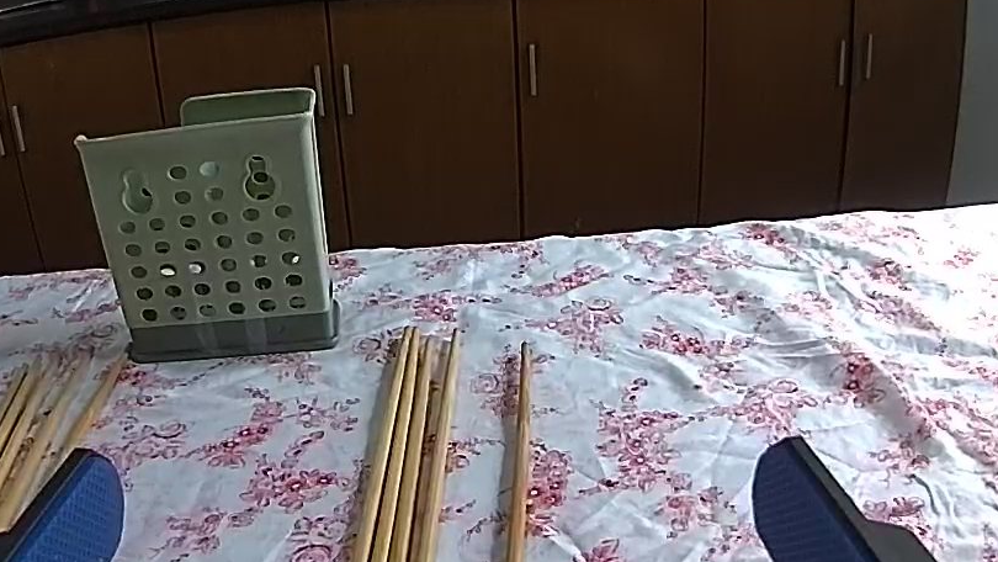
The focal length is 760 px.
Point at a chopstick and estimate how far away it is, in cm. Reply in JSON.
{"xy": [444, 408], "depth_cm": 37.0}
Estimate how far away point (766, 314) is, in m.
0.439
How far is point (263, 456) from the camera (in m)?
0.349
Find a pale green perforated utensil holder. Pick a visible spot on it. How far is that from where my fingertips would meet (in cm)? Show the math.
Where the fingertips would meet: pixel (446, 442), depth: about 12.9 cm
Pale green perforated utensil holder: pixel (211, 207), depth: about 39.9 cm
Forward = object depth - fingertip depth = 39.9 - 12.9 = 27.0 cm
Right of the fingertips: about -12.5 cm
Down from the fingertips: about -5.0 cm
Straight-line distance = sqrt(forward^2 + right^2 + down^2) = sqrt(27.0^2 + (-12.5)^2 + (-5.0)^2) = 30.2 cm
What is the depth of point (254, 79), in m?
1.512
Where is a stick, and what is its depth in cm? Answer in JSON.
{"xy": [519, 475], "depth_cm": 32.0}
